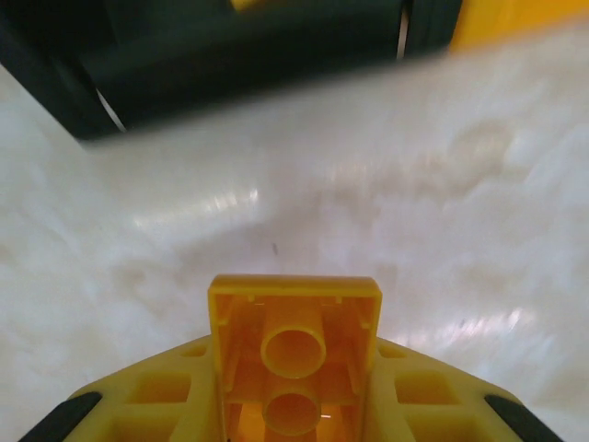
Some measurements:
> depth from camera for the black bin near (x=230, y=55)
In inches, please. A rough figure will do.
I'd say 4 in.
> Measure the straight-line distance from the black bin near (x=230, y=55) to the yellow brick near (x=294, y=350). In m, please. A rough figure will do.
Straight line: 0.08 m.
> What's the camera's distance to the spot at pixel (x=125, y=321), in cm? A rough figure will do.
Depth: 16 cm.
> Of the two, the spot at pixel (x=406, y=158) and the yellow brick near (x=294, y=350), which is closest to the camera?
the yellow brick near (x=294, y=350)
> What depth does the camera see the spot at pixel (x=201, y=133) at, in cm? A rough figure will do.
Maybe 14 cm.
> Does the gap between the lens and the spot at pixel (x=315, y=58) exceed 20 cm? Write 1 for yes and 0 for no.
0
